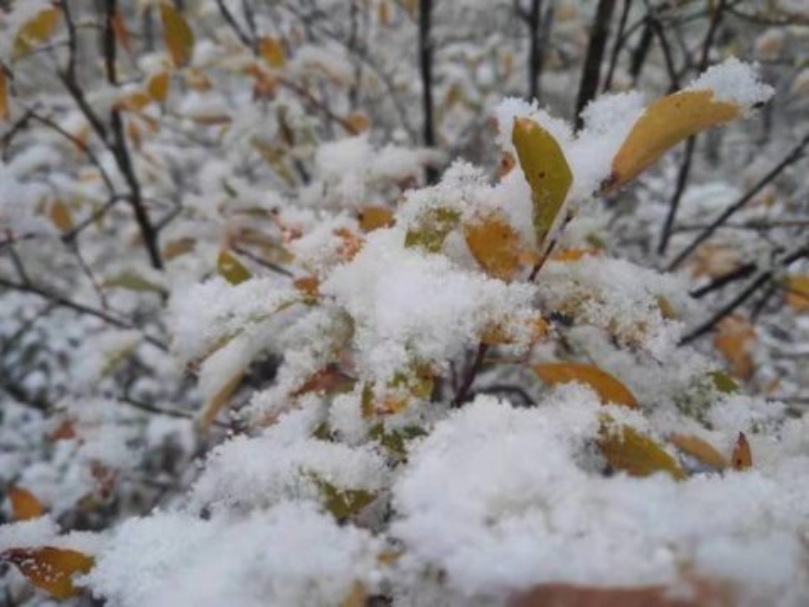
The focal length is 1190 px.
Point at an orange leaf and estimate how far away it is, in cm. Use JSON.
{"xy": [666, 130], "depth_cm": 31.1}
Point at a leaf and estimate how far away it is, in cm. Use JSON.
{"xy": [541, 174], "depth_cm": 31.6}
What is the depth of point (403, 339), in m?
0.319
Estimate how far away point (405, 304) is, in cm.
32.3
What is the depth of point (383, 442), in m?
0.331
